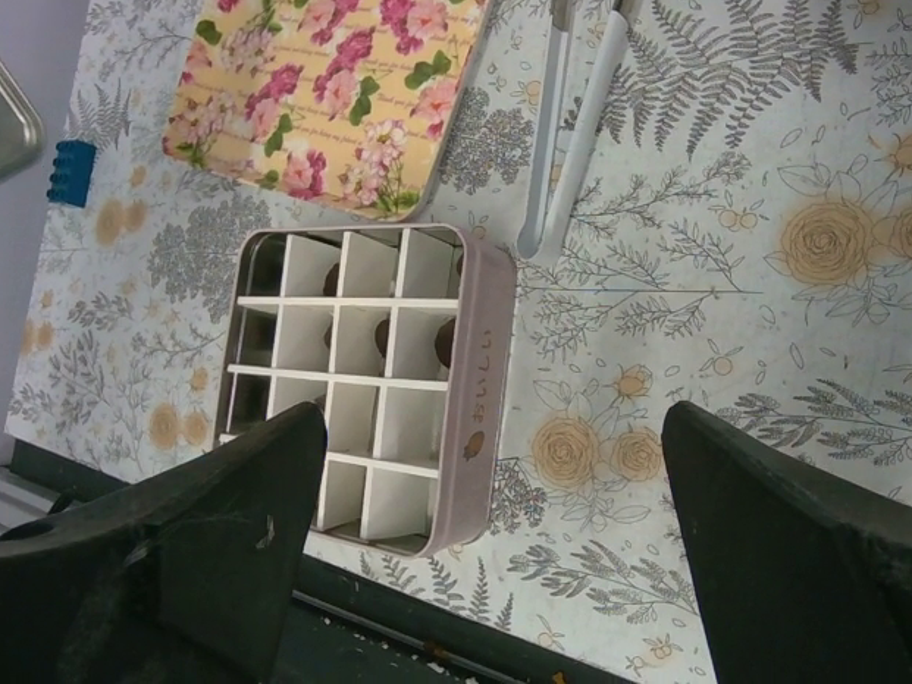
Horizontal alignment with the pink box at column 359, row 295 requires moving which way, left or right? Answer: Left
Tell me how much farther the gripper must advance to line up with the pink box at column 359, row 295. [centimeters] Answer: ~19.0 centimeters
